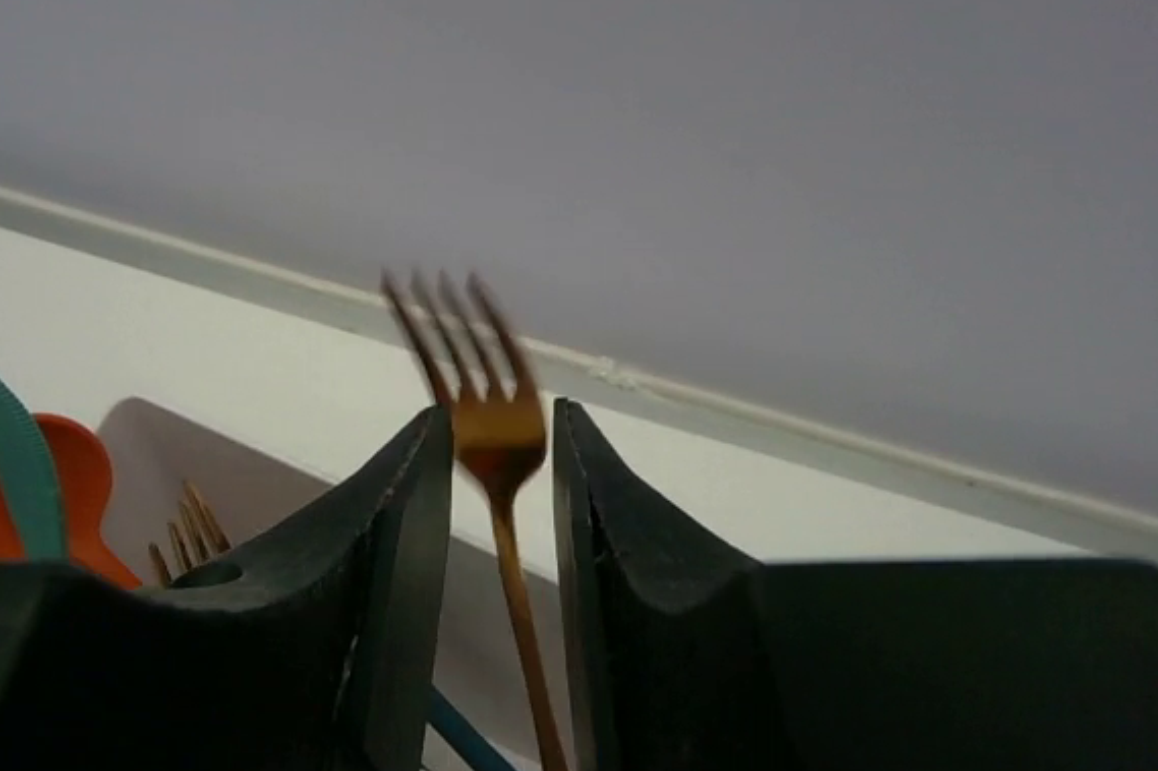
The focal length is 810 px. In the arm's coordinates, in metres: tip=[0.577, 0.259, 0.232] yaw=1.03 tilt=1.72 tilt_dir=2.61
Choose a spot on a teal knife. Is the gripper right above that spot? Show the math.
Teal knife: at (21, 456)
Spot straight below the gripper: (485, 653)
Offset right in the picture ≈ -0.115 m
Offset up in the picture ≈ 0.025 m
Picture right, in the arm's axes = (cos(yaw), sin(yaw)) = (cos(1.03), sin(1.03)) = (0.515, 0.857)
Picture up, in the arm's axes = (-sin(yaw), cos(yaw)) = (-0.857, 0.515)
Move = offset right * picture right + offset up * picture up = -0.115 * (0.515, 0.857) + 0.025 * (-0.857, 0.515) = (-0.081, -0.086) m
Goal = tip + move = (0.577, 0.259) + (-0.081, -0.086) = (0.496, 0.173) m
Length of the move = sqrt((-0.081)^2 + (-0.086)^2) = 0.118 m
Lined up (within 0.02 m)? 0.118 >= 0.02, so no
